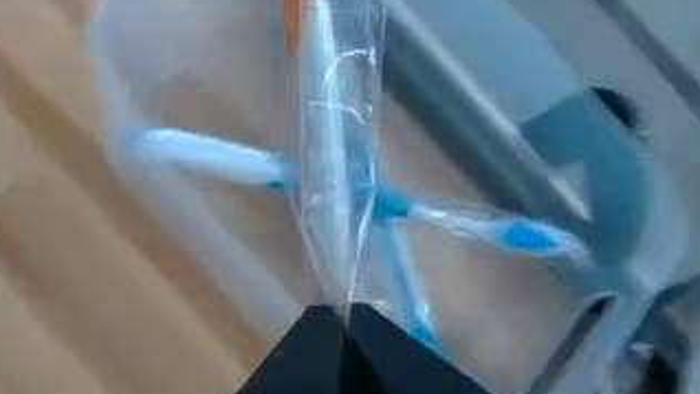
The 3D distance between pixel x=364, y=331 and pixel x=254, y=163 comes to 18.6 cm.
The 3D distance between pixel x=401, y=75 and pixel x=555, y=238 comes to 10.1 cm.
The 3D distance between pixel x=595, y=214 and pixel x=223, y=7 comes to 18.8 cm.
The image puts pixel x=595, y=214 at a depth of 32.2 cm.
